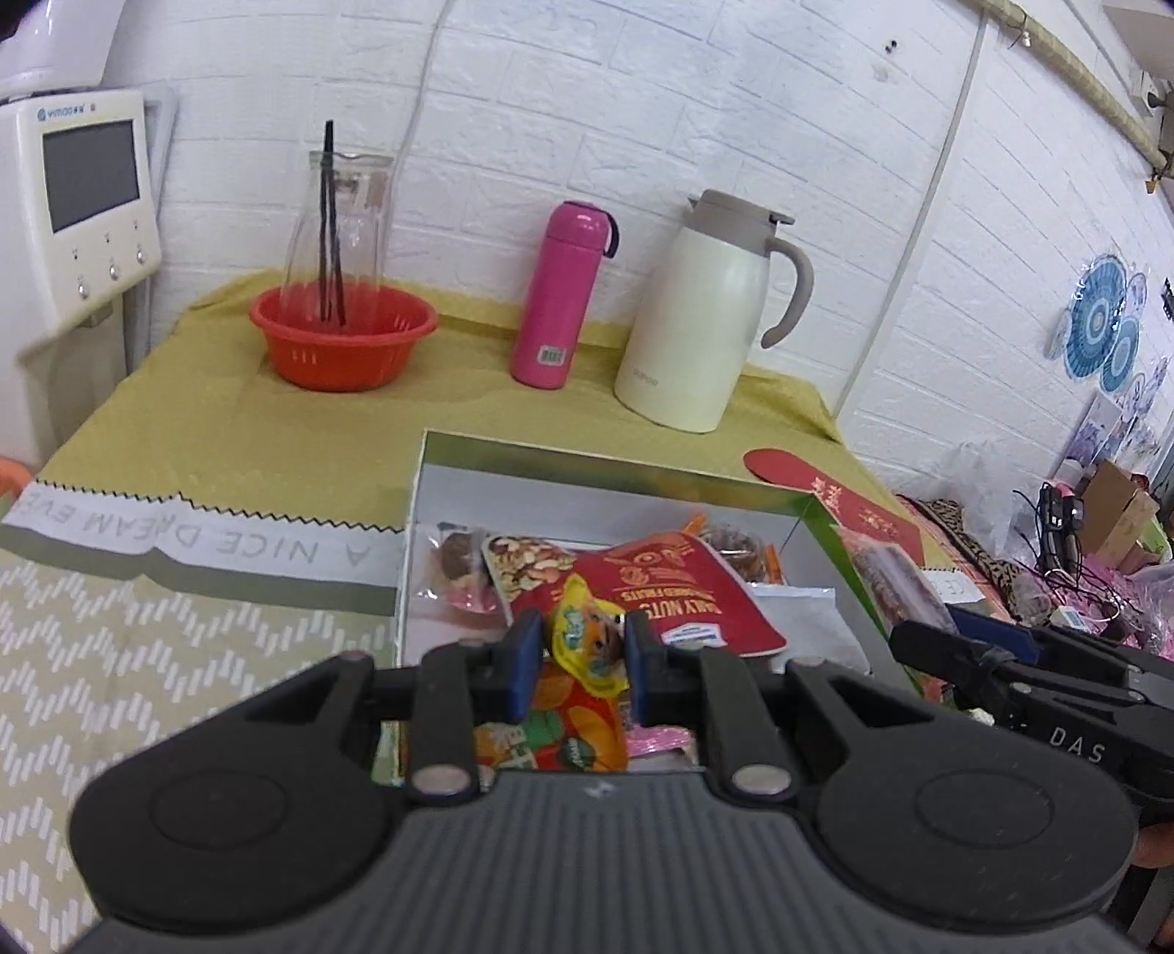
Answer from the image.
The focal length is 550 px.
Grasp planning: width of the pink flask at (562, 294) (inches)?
About 2.5 inches
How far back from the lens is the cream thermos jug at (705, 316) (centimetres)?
About 53.5 centimetres
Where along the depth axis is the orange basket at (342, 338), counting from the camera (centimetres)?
About 38.9 centimetres
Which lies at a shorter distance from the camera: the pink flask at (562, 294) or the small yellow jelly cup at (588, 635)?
The small yellow jelly cup
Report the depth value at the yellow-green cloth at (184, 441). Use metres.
About 0.313 metres
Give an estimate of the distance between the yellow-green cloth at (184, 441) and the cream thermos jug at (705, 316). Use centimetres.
About 48.8 centimetres
